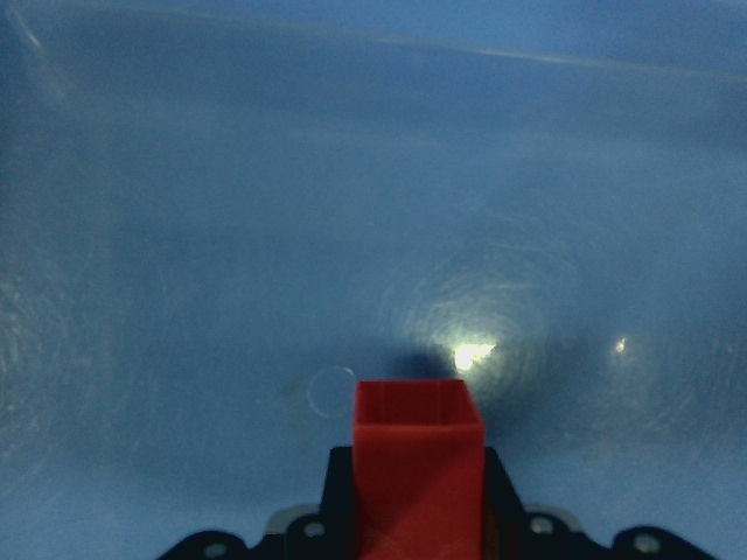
The TCP must translate sideways to align with the block at pixel (417, 461), by 0.2 cm to the left.
From the wrist cam's viewpoint, getting the tool on the block at pixel (417, 461) means going up.
The block at pixel (417, 461) has a depth from the camera of 13.3 cm.
